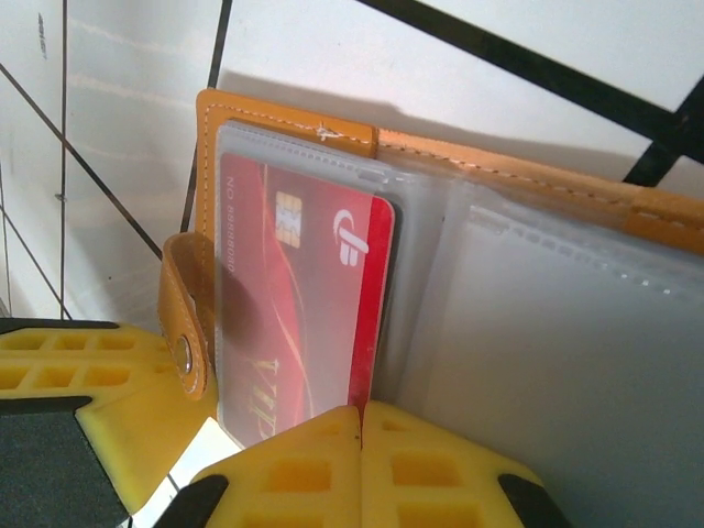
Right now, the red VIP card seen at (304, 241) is 4 centimeters from the gripper tips.
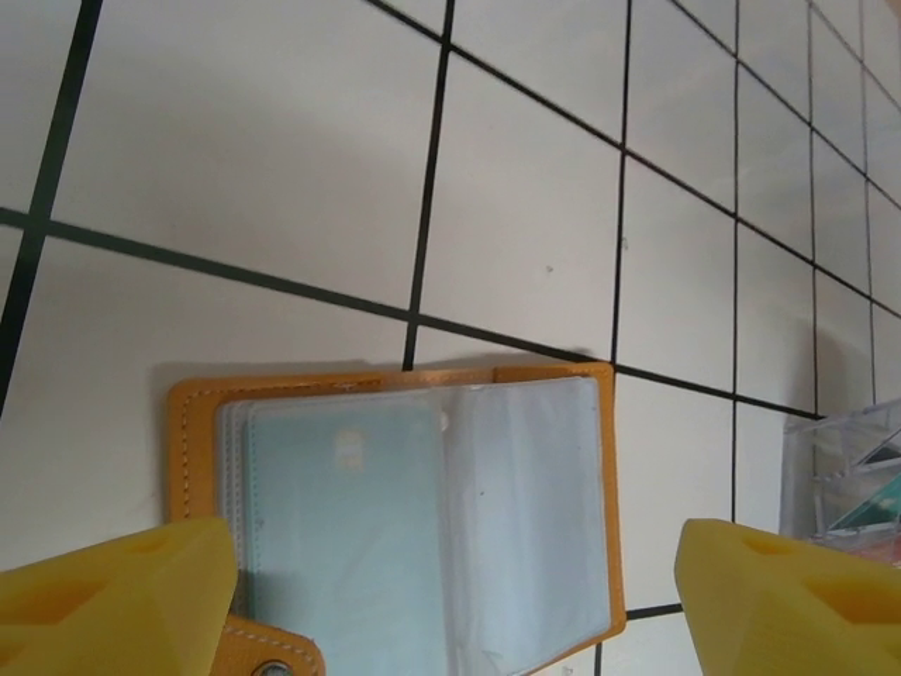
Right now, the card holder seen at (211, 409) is 8 centimeters from the gripper tips.
